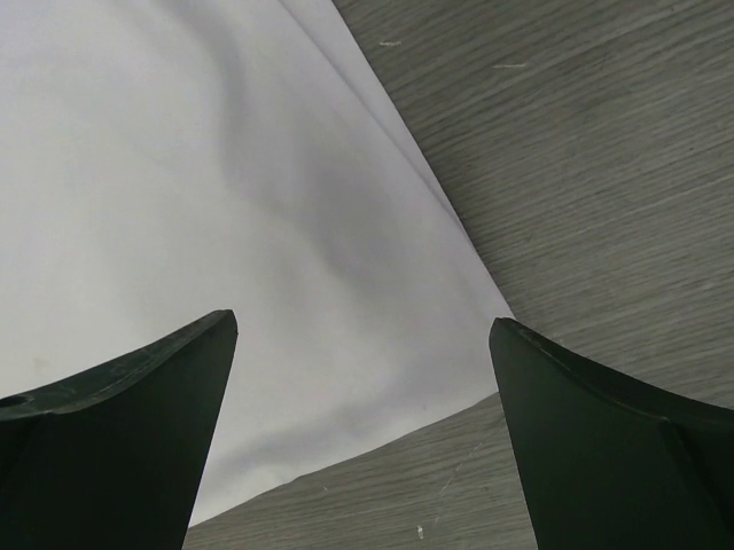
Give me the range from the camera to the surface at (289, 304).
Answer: Approximately 211 millimeters
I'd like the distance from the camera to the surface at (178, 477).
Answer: Approximately 108 millimeters
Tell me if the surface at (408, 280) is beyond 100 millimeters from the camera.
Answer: Yes
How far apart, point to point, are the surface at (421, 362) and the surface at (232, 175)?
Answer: Approximately 120 millimeters
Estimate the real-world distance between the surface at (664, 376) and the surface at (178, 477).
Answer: Approximately 191 millimeters
